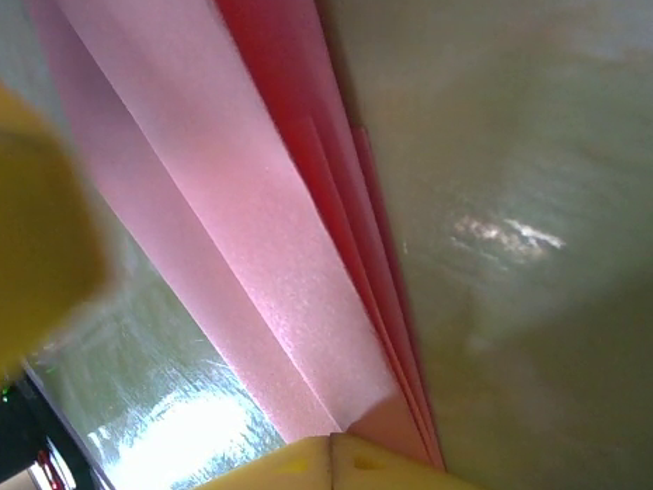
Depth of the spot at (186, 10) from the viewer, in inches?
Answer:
In camera coordinates, the spot at (186, 10) has a depth of 3.1 inches.
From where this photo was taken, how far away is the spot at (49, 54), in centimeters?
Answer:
The distance from the camera to the spot at (49, 54) is 13.0 centimeters.
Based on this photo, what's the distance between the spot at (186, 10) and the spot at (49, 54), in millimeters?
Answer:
Going straight from the spot at (186, 10) to the spot at (49, 54) covers 70 millimeters.
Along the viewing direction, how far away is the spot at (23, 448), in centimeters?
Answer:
The spot at (23, 448) is at a depth of 38.9 centimeters.
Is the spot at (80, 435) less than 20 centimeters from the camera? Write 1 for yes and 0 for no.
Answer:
0
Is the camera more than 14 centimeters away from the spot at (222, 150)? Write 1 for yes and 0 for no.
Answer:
0
